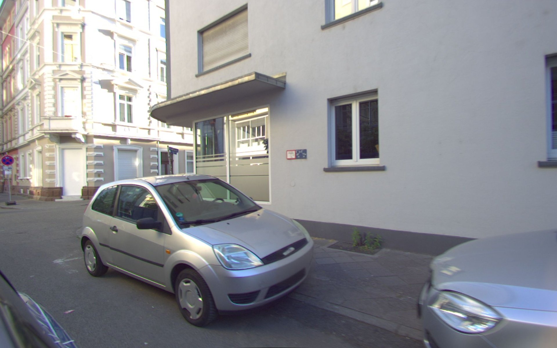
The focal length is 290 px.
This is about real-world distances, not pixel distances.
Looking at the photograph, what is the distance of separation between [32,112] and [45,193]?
678 cm

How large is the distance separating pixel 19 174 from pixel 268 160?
2814 centimetres

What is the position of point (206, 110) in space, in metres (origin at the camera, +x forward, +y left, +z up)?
(8.47, 1.97, 1.77)

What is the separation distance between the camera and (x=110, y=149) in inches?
774

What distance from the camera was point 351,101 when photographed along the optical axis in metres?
5.93

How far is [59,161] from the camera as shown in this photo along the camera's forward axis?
1865cm

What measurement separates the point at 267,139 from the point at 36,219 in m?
9.01

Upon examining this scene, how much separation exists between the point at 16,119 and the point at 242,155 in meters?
28.4

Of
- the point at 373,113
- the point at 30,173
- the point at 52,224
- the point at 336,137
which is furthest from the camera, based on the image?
the point at 30,173

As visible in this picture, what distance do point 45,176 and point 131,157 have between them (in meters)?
5.32

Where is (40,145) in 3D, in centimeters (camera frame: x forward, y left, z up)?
(1970, 1589, 185)

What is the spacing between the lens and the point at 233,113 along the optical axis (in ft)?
25.5

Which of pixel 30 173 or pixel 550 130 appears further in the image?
pixel 30 173

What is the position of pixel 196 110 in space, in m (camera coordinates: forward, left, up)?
(8.81, 2.37, 1.84)

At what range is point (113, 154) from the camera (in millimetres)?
19772

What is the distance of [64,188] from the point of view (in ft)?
61.8

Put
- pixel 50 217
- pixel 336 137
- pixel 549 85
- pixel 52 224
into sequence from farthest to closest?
1. pixel 50 217
2. pixel 52 224
3. pixel 336 137
4. pixel 549 85

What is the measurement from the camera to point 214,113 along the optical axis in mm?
8244

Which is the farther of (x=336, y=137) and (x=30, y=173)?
(x=30, y=173)

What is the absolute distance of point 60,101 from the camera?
18.7 m

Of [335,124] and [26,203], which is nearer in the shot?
[335,124]

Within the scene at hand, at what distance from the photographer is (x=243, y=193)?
4314 millimetres

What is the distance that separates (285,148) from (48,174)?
18.9 m
